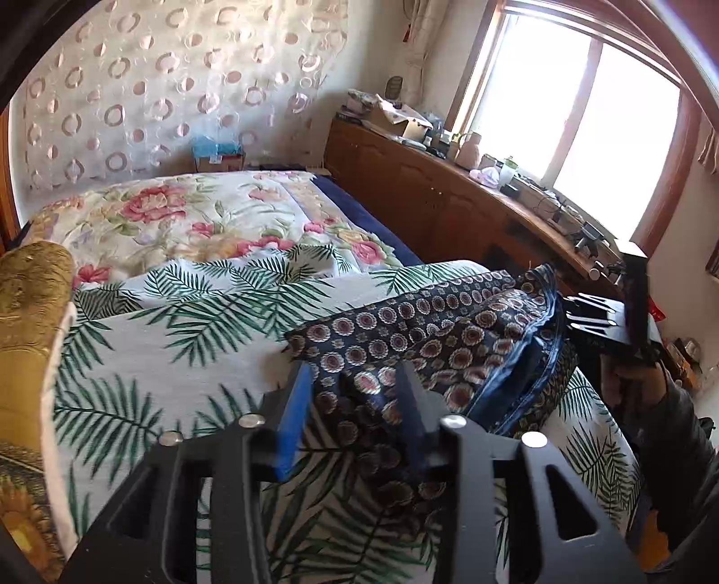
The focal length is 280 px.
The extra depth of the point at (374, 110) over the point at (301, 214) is 0.48 metres.
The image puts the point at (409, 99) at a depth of 1.46 metres.
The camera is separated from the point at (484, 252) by 1.14 metres.
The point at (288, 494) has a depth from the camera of 0.12 metres.
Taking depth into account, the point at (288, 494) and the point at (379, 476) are 0.05 metres apart.
